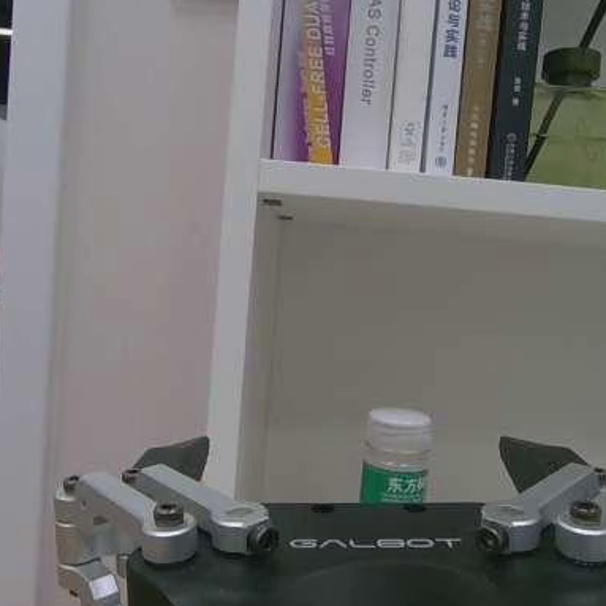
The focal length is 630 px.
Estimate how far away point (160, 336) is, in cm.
59.4
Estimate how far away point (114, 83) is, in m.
0.58
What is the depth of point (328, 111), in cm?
39.4
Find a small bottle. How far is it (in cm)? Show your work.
Location: (401, 435)
Edges: (364, 453), (428, 460)
Span in the image = sqrt((428 - 364)**2 + (460 - 453)**2) = 64 px
Actual span ~ 3.8 cm
Depth = focal length * actual span / span in the image = 630 * 3.8 / 64 = 37.4 cm
